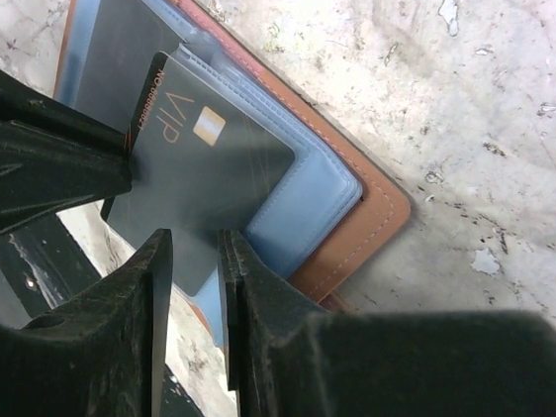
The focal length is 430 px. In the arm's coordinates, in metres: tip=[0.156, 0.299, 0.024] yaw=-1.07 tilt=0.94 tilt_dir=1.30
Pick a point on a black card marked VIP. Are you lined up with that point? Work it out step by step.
Black card marked VIP: at (210, 162)
Where the gripper would land if lowered vertically: (207, 233)
Gap right in the picture ≈ 0.003 m
Gap up in the picture ≈ 0.026 m
Picture right, in the arm's axes = (cos(yaw), sin(yaw)) = (cos(-1.07), sin(-1.07)) = (0.480, -0.877)
Picture up, in the arm's axes = (-sin(yaw), cos(yaw)) = (0.877, 0.480)
Move = gap right × picture right + gap up × picture up = 0.003 × (0.480, -0.877) + 0.026 × (0.877, 0.480) = (0.024, 0.010) m
New position = tip + move = (0.156, 0.299) + (0.024, 0.010) = (0.180, 0.309) m
Length of the move = √(0.024² + 0.010²) = 0.026 m
Lined up (within 0.02 m)? 0.026 ≥ 0.02, so no
